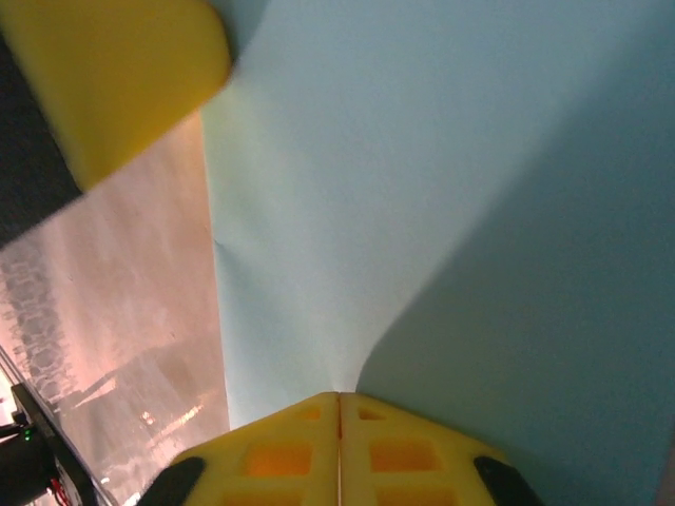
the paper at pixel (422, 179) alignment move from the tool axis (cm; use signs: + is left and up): -1.3, 5.5
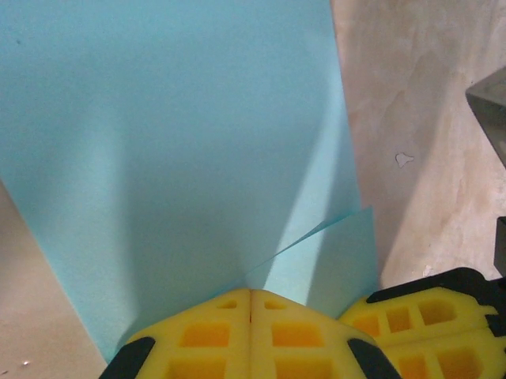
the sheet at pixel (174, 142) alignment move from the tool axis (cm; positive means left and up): 1.9, 4.9
